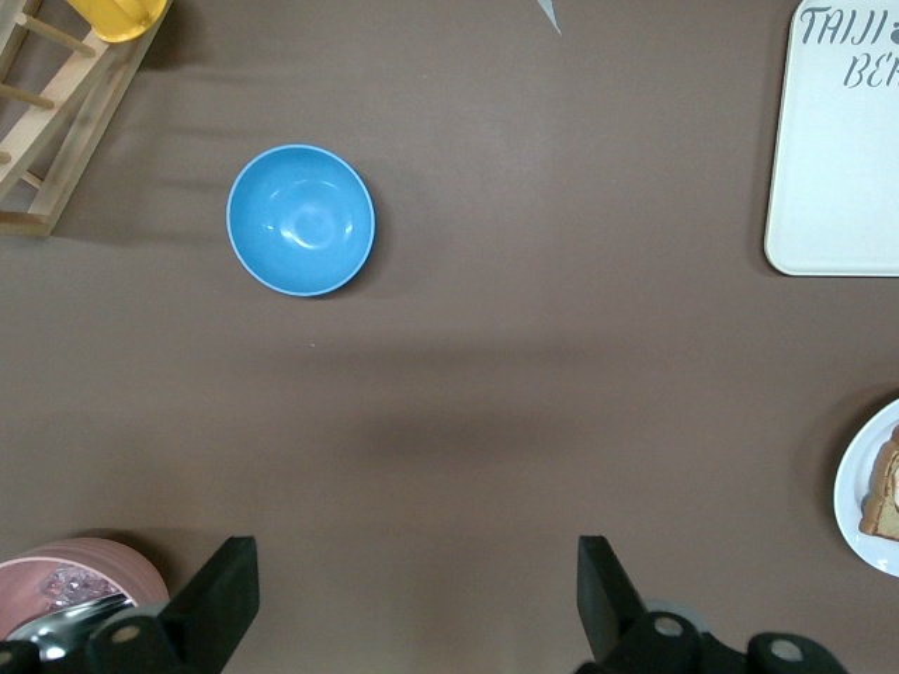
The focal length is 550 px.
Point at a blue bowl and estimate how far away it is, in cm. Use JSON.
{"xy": [301, 211], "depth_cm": 52.8}
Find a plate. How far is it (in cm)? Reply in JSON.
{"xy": [878, 551], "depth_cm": 58.0}
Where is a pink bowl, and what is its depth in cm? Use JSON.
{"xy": [120, 565], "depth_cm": 55.4}
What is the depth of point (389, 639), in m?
0.632
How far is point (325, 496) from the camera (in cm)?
59.8
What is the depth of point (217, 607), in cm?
12.4
